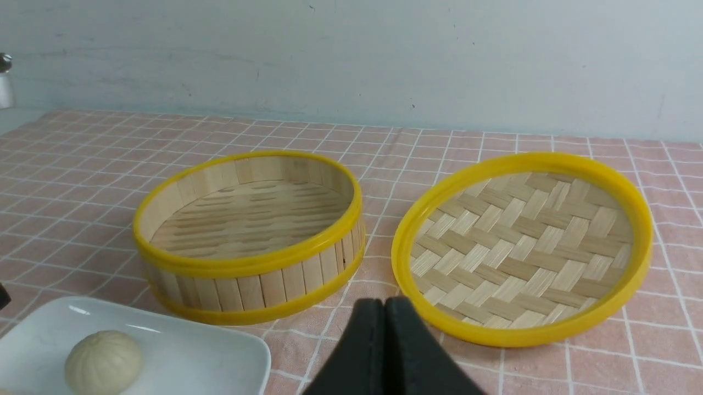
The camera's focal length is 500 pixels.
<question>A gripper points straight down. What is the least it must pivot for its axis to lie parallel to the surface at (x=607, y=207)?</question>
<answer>55°</answer>
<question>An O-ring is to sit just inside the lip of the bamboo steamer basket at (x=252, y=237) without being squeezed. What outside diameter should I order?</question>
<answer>21 cm</answer>
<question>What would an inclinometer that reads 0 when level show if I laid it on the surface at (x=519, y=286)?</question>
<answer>15°</answer>
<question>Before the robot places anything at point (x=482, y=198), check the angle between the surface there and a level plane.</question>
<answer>27°</answer>
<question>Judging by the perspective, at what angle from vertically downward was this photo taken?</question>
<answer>60°</answer>
